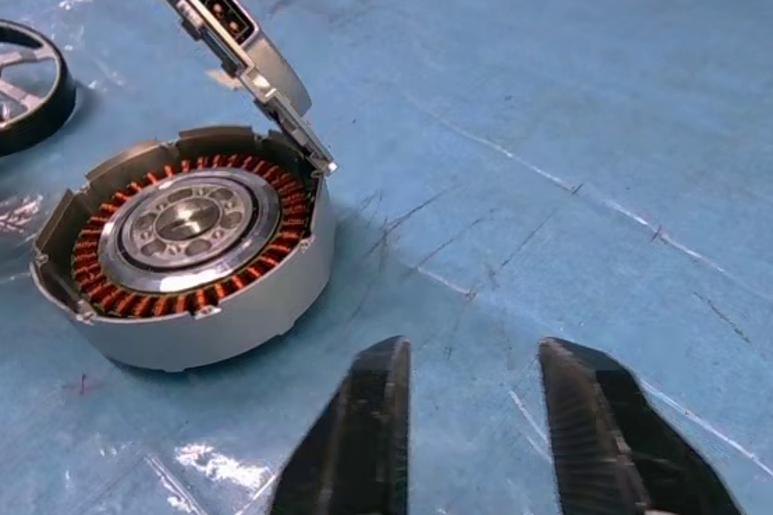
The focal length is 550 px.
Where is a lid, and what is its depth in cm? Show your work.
Pixel: (215, 18)
Edge pixels: (231, 76), (269, 41)
Span in the image = √((269 - 231)² + (76 - 41)²) = 52 px
Real span ≈ 1.4 cm
Depth = focal length · real span / span in the image = 550 · 1.4 / 52 = 14.8 cm
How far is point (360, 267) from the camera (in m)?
0.201
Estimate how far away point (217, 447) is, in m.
0.155
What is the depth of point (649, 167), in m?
0.219
